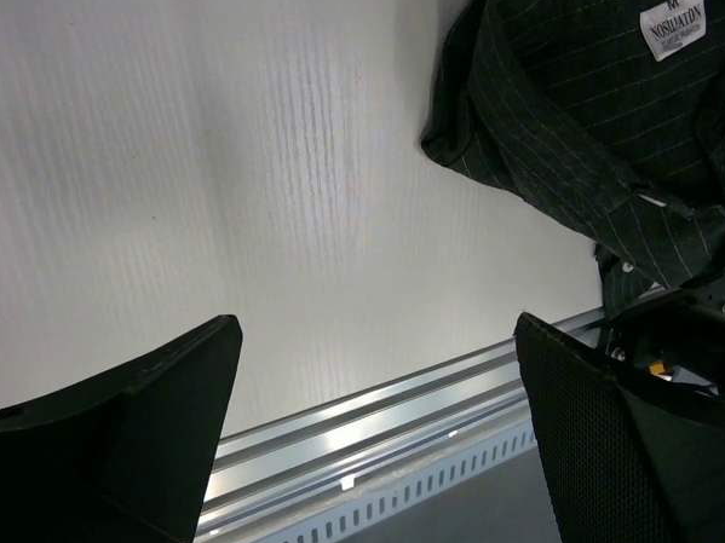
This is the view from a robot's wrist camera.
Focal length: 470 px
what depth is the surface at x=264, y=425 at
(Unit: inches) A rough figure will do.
11
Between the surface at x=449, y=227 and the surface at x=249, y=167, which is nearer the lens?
surface at x=249, y=167
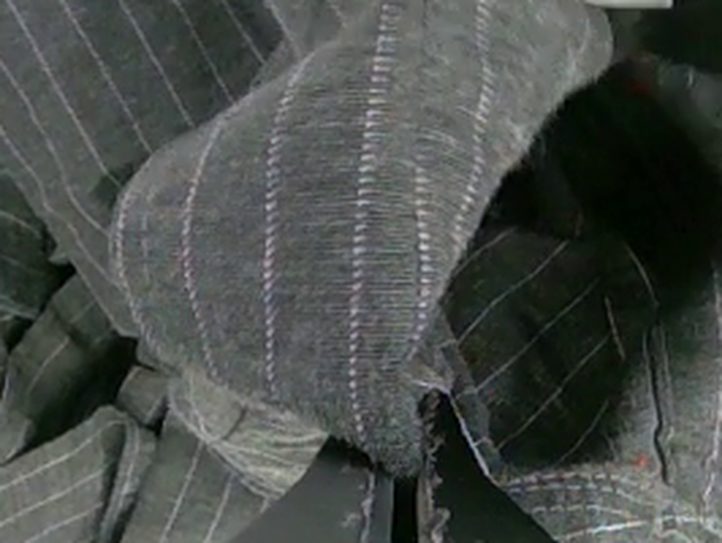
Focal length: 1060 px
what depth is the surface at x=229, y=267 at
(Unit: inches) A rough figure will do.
5
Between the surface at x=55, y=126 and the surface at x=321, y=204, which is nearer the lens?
surface at x=321, y=204
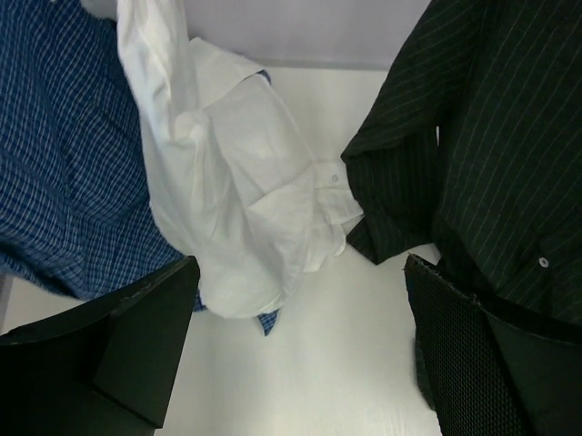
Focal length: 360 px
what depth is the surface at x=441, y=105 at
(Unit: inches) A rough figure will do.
16
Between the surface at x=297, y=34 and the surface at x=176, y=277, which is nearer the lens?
surface at x=176, y=277
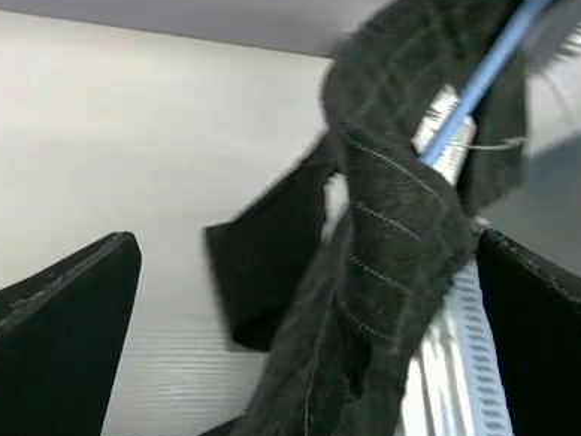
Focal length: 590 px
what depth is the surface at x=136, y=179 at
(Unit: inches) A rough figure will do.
25
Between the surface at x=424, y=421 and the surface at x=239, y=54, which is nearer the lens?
surface at x=424, y=421
